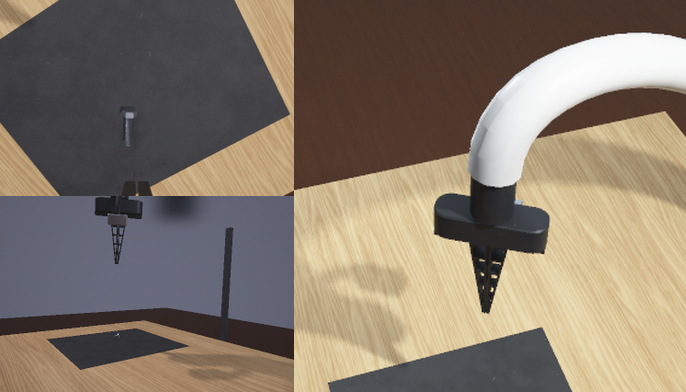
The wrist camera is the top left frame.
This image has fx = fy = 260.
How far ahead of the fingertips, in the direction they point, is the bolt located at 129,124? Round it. Still 8 in.
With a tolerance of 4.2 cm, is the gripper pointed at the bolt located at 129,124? No.
